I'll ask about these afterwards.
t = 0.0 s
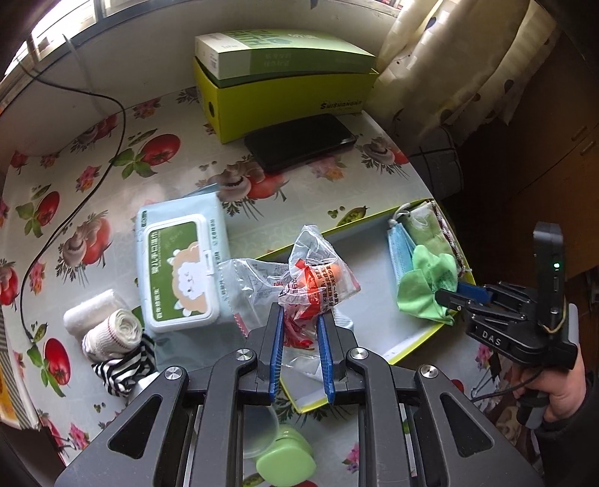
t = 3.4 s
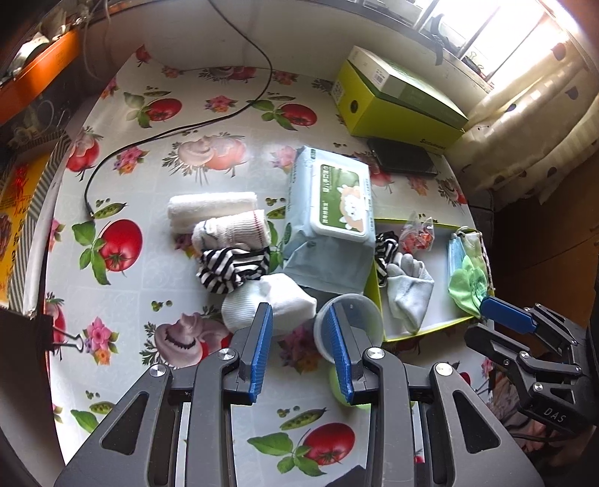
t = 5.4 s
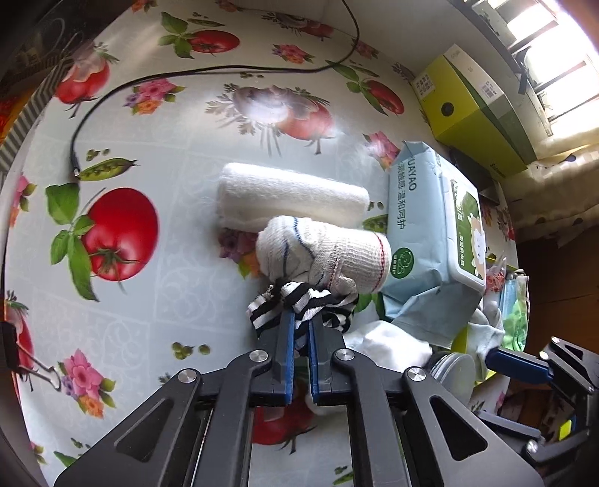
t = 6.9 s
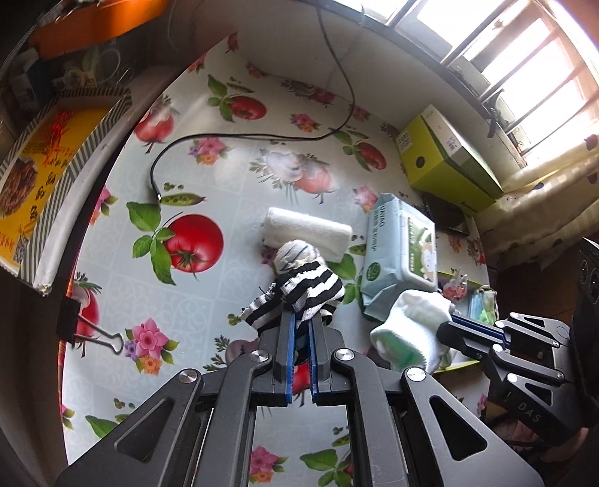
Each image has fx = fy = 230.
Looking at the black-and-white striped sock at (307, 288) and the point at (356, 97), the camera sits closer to the black-and-white striped sock at (307, 288).
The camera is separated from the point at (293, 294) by 11 centimetres.
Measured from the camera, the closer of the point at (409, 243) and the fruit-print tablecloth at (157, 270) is the fruit-print tablecloth at (157, 270).
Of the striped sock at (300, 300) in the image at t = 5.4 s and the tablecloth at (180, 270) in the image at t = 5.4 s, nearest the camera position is the striped sock.
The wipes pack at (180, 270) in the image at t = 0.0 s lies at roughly 17 centimetres from the camera.
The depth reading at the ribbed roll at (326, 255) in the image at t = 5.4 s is 12 centimetres.
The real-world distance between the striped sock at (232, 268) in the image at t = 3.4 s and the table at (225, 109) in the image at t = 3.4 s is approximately 30 centimetres.
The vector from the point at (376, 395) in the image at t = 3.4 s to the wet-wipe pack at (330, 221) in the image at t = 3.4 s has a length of 18 centimetres.
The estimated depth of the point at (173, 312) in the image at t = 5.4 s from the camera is 13 centimetres.
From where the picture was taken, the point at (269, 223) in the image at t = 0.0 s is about 27 centimetres away.
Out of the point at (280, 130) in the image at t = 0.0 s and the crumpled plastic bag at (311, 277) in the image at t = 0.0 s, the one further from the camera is the point at (280, 130) in the image at t = 0.0 s.
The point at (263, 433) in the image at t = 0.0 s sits 15 centimetres from the camera.
